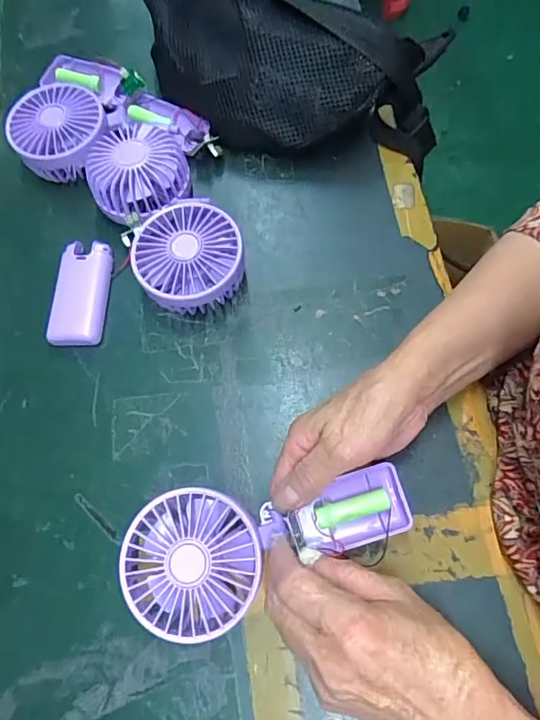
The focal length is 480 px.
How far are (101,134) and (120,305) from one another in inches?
6.02

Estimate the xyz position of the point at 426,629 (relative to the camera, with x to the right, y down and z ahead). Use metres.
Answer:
(0.077, 0.133, 0.238)

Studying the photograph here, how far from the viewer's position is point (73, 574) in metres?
0.34

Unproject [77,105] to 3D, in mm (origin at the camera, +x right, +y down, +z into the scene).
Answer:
(-175, -231, 437)

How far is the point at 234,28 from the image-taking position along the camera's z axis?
445 millimetres

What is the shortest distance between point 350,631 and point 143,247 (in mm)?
297

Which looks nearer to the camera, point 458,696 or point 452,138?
point 458,696

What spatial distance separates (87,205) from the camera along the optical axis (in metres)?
0.44

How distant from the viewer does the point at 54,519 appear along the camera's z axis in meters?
0.35

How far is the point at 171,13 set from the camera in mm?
476

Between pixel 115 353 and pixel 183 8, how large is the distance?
1.162ft

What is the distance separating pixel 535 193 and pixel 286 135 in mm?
1341

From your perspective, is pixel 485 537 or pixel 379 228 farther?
pixel 379 228

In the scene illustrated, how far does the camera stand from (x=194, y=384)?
1.244 feet

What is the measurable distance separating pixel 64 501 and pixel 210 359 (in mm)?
150

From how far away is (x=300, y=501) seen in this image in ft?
0.99

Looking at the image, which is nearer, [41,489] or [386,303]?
[41,489]

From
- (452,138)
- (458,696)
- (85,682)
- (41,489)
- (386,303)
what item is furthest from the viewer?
(452,138)

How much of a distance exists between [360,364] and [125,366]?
0.621ft

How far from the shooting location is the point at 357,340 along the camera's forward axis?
38.4 centimetres

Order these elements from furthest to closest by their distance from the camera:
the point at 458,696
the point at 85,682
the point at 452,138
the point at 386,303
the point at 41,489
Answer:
1. the point at 452,138
2. the point at 386,303
3. the point at 41,489
4. the point at 85,682
5. the point at 458,696

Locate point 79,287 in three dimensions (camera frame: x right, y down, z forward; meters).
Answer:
(-0.159, -0.061, 0.401)

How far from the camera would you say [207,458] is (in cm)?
35.8
